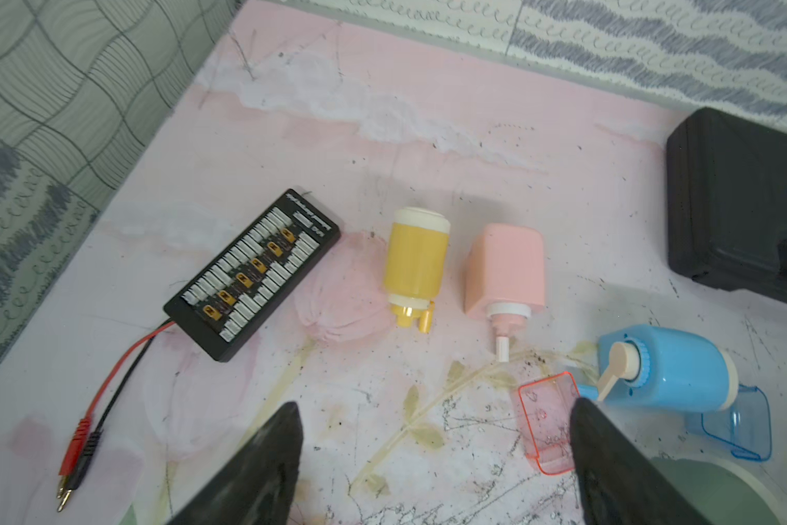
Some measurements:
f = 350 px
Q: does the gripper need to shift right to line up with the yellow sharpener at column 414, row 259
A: no
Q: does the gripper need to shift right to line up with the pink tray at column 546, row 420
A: yes
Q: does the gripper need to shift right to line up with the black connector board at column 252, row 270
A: no
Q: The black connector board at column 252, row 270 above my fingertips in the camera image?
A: yes
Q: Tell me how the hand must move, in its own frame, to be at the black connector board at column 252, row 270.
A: left: 16.4 centimeters / down: 8.9 centimeters / forward: 19.8 centimeters
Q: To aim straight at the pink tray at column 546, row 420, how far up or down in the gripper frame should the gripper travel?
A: down: 19.5 centimeters
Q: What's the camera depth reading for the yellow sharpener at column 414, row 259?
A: approx. 26.4 centimeters
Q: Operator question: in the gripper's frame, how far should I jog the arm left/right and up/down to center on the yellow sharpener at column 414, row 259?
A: left: 1.7 centimeters / down: 5.5 centimeters
